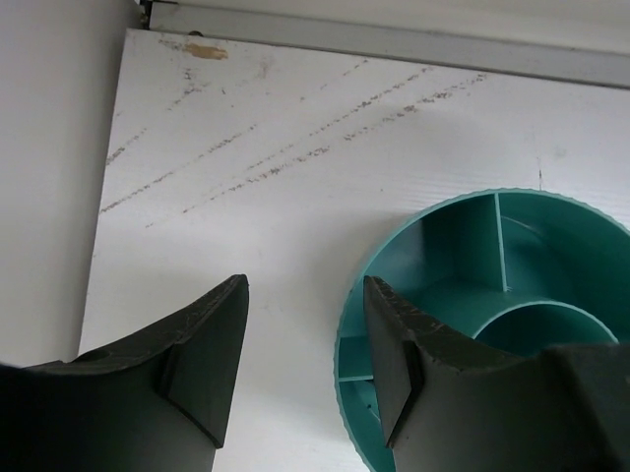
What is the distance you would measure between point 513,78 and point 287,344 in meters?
0.233

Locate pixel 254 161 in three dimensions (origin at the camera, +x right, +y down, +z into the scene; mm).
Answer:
(-43, -54, 261)

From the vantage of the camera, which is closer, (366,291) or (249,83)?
(366,291)

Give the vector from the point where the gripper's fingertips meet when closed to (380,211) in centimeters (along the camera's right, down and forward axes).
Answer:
(4.7, -3.6, 10.7)

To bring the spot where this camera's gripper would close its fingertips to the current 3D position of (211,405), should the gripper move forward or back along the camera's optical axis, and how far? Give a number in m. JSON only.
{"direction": "back", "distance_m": 0.046}

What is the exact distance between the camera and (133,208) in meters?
0.264

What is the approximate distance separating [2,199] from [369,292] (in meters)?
0.213

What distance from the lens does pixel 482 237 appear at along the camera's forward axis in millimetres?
191

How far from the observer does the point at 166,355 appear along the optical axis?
75 mm

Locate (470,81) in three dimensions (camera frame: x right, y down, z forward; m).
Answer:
(0.101, -0.107, 0.255)

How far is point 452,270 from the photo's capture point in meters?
0.243

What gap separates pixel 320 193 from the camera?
25.8 cm

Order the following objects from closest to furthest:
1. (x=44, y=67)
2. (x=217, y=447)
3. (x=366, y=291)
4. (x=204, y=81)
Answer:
(x=217, y=447) → (x=366, y=291) → (x=44, y=67) → (x=204, y=81)

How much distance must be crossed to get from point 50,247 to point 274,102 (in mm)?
177

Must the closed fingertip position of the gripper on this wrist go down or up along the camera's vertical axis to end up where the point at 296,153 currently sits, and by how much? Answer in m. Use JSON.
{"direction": "up", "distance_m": 0.075}

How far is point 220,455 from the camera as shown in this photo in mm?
260

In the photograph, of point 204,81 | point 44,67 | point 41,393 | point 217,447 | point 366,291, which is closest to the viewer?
point 41,393

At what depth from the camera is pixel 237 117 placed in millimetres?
262

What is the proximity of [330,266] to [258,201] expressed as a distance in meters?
0.066

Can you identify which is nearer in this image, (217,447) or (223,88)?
(217,447)

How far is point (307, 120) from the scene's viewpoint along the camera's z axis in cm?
25.9

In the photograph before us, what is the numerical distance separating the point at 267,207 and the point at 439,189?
0.116 metres

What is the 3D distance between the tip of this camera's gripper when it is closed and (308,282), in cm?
10.9

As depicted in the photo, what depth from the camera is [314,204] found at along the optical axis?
25.9 cm

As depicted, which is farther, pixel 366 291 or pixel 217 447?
pixel 366 291

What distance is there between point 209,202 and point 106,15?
14.9cm

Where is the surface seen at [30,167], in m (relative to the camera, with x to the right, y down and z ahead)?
(-0.171, -0.044, 0.226)
